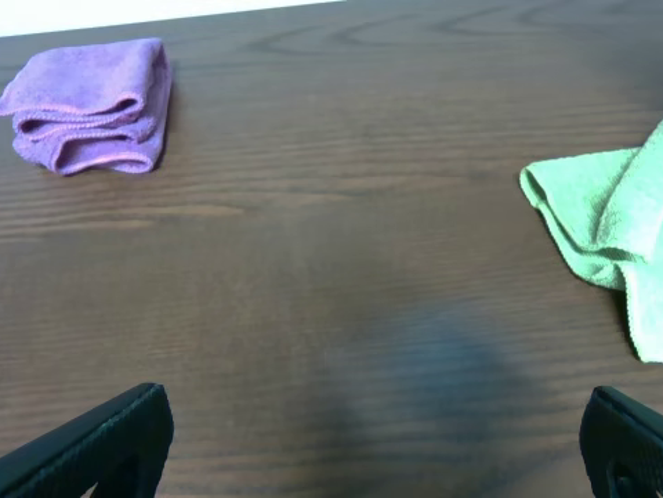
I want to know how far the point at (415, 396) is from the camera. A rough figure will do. Roughly 22 cm.
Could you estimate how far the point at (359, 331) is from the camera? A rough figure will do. I'd estimate 25 cm.
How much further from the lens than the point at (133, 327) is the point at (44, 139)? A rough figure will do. Estimated 7 cm.
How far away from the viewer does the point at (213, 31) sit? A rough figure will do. I'd say 51 cm.
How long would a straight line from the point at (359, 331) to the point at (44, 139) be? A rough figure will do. About 27 cm.
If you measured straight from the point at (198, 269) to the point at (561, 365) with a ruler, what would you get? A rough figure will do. I get 22 cm.
